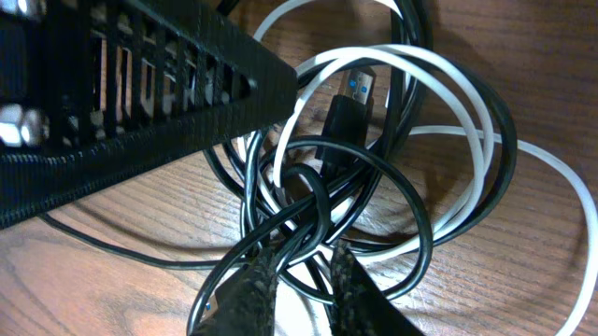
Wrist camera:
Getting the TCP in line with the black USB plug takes 2.1 cm to the right and 4.1 cm up.
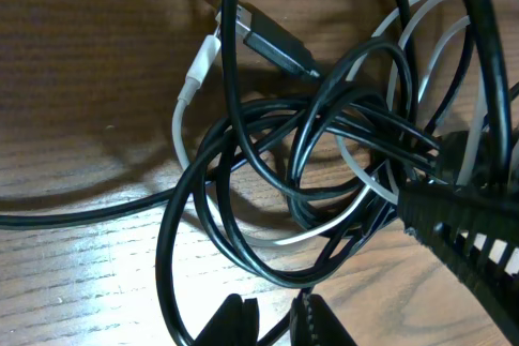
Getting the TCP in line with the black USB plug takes 0.2 cm to the left and 6.6 cm up.
